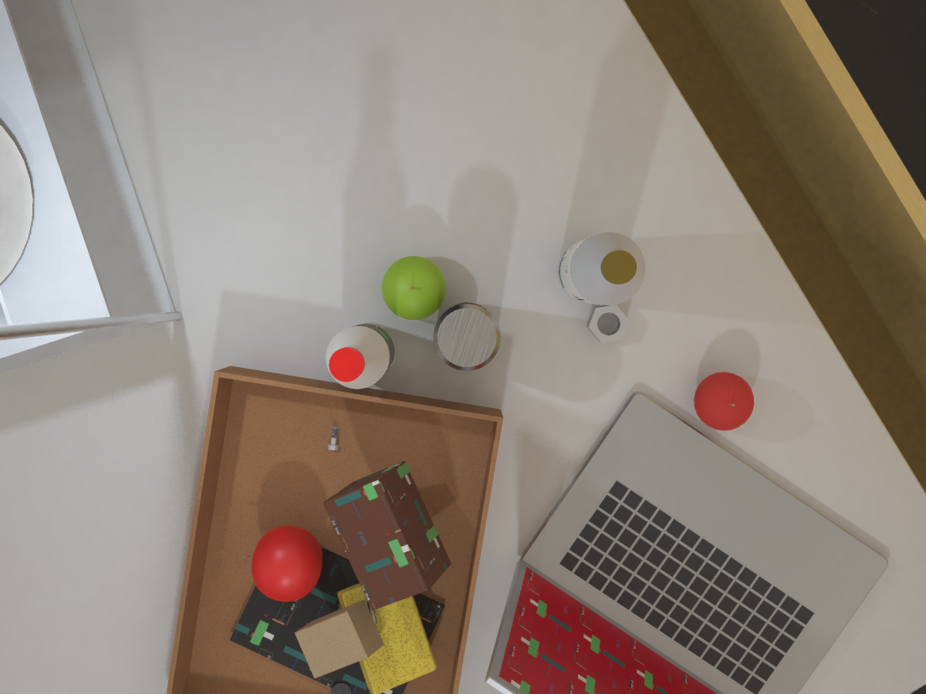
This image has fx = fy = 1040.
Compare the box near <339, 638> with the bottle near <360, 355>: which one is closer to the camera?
bottle

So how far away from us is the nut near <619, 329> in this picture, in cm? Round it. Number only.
112

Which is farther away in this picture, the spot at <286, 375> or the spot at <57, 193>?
spot at <286, 375>

